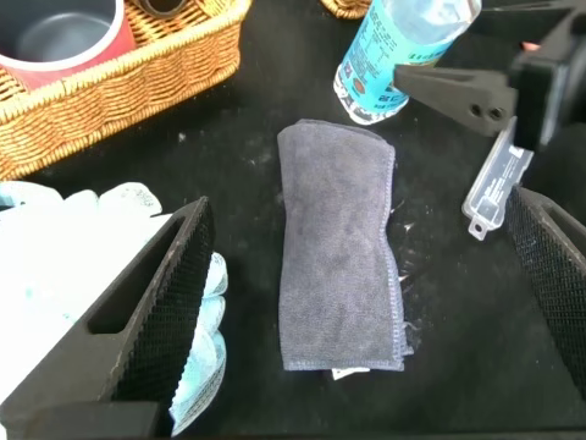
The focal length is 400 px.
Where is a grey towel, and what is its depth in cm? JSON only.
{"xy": [338, 245], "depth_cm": 27.9}
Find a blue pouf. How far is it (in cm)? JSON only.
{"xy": [18, 245], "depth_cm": 17.6}
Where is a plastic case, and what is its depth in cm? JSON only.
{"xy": [496, 183], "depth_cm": 36.3}
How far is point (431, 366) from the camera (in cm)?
29.5
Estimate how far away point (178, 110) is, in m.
0.308
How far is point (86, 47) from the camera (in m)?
0.284
